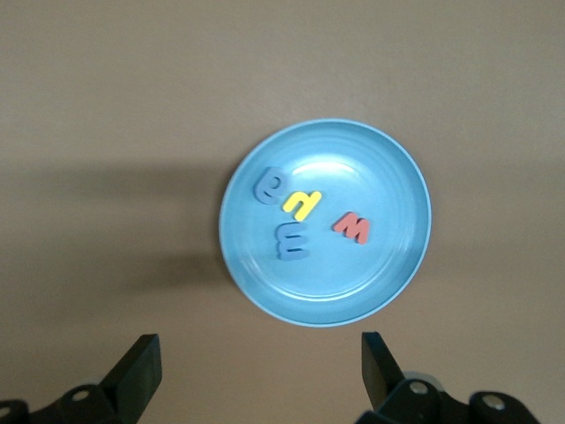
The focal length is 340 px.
Question: The plate: how wide? Report lengths in meters. No need to be exact. Return JSON.
Answer: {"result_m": 0.20}

Question: camera to the plate distance pls
Report lengths in meters. No need to be exact. Return JSON.
Answer: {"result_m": 0.34}

Question: Let me know the depth of the letters. Report lengths in meters. No need to be exact. Return JSON.
Answer: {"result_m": 0.32}

